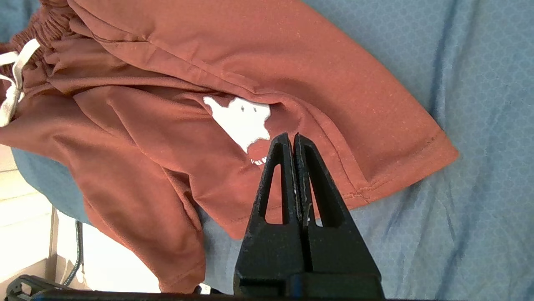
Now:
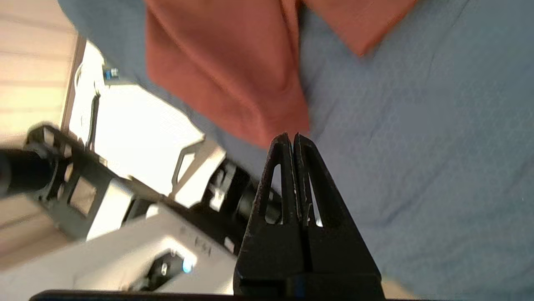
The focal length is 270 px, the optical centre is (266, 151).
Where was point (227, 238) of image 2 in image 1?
out of view
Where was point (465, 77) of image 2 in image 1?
hidden
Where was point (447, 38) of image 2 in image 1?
hidden
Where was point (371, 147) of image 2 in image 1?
hidden
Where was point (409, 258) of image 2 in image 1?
out of view
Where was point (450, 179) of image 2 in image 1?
hidden
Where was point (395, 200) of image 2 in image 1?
hidden
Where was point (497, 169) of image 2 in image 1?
hidden
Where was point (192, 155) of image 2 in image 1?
hidden
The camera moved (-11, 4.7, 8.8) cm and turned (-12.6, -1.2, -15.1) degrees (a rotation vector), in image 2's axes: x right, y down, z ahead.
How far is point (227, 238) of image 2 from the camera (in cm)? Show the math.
Same point in image 1: out of view, so can't triangulate
Estimated depth ≈ 44.7 cm
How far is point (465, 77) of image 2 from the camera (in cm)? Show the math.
Same point in image 1: hidden, so can't triangulate
Estimated depth ≈ 20.8 cm
